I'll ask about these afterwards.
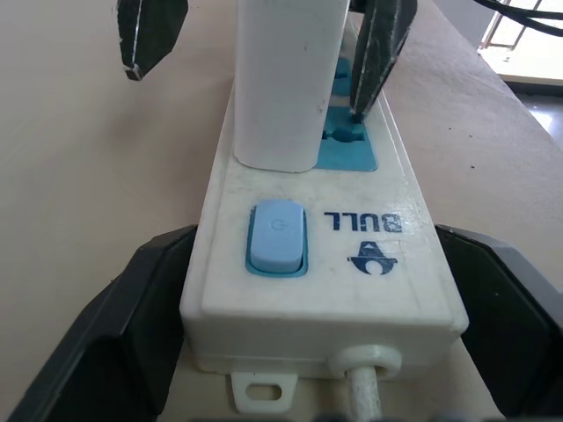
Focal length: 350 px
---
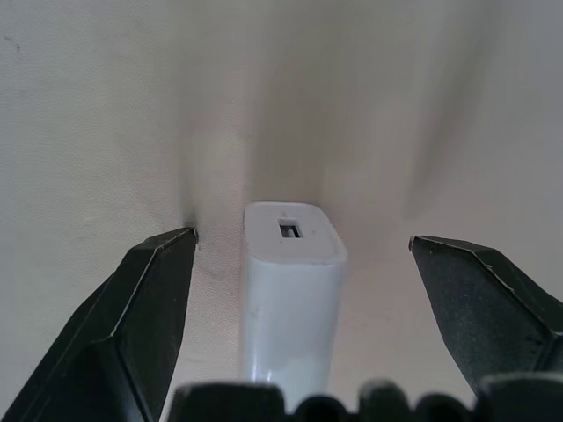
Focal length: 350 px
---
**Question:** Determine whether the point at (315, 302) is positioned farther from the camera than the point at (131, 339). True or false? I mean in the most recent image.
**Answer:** true

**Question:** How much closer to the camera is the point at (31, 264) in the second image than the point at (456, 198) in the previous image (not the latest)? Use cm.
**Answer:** 2.9

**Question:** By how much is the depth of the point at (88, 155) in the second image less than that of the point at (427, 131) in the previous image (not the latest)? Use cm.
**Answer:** 7.1

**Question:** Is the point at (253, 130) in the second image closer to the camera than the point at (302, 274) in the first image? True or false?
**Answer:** false

